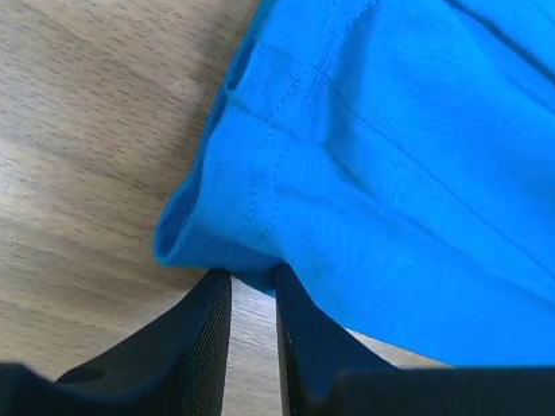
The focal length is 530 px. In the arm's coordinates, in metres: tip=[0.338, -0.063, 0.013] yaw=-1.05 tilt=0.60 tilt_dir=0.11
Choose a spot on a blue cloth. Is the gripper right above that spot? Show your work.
Blue cloth: pixel (451, 129)
Going straight down, the gripper lands at: (250, 266)
Error right in the picture ≈ 0.059 m
Error up in the picture ≈ 0.036 m
Picture right, in the arm's axes = (cos(yaw), sin(yaw)) = (cos(-1.05), sin(-1.05)) = (0.498, -0.867)
Picture up, in the arm's axes = (-sin(yaw), cos(yaw)) = (0.867, 0.498)
Move = error right × picture right + error up × picture up = 0.059 × (0.498, -0.867) + 0.036 × (0.867, 0.498) = (0.061, -0.033) m
New position = tip + move = (0.338, -0.063) + (0.061, -0.033) = (0.399, -0.096) m
Distance to move = √(0.061² + (-0.033)²) = 0.069 m
Lined up (within 0.02 m)? 0.069 ≥ 0.02, so no
